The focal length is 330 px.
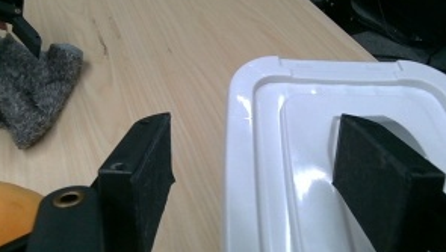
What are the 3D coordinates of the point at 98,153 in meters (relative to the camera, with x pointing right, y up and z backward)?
(-0.130, -0.028, -0.344)

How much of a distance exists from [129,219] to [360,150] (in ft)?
0.204

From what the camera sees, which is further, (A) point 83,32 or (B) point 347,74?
(A) point 83,32

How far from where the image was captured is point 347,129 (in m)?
0.098

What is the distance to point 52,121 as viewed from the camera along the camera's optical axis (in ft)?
1.171

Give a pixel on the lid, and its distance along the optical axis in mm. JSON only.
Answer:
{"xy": [325, 91], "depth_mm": 232}

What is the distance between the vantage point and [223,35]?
47.5 cm

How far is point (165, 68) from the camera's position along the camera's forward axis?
0.427 metres

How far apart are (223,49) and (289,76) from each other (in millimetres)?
239

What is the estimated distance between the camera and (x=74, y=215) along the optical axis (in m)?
0.061

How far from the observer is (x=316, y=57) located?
0.452m

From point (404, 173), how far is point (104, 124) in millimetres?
343

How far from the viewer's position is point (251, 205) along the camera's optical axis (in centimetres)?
17.1

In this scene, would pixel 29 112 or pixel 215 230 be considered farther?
pixel 29 112

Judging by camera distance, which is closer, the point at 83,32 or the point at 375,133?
the point at 375,133

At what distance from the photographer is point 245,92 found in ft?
0.719

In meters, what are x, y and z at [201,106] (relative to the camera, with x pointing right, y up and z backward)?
(-0.025, 0.024, -0.388)

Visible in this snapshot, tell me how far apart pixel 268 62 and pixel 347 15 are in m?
1.646
